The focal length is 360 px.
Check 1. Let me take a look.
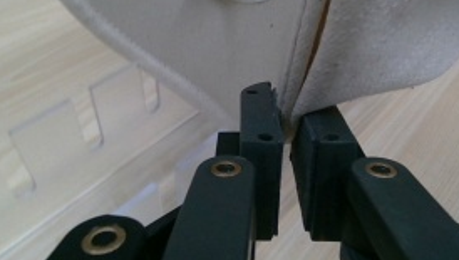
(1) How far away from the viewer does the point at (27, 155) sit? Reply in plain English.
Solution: Looks like 17.2 cm.
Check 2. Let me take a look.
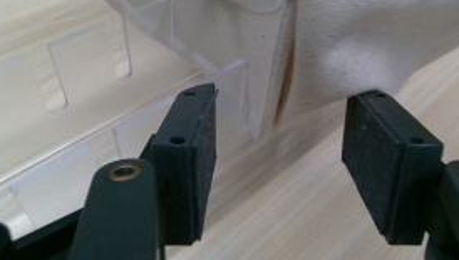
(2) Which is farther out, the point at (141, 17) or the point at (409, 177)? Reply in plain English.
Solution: The point at (141, 17).
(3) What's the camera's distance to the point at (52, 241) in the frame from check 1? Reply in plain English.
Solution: I'd estimate 19.9 cm.
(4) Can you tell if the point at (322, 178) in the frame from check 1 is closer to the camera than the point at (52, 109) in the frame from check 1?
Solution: Yes.
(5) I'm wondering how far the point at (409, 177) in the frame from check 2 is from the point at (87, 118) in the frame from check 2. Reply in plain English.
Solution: approx 18.5 cm
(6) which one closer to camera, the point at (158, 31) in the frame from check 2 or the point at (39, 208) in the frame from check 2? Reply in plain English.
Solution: It looks like the point at (39, 208) in the frame from check 2 is nearer.
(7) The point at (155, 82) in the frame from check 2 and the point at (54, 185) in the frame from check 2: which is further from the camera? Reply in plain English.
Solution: Farther: the point at (155, 82) in the frame from check 2
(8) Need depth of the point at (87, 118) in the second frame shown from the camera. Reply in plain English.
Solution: Maybe 21.7 cm.
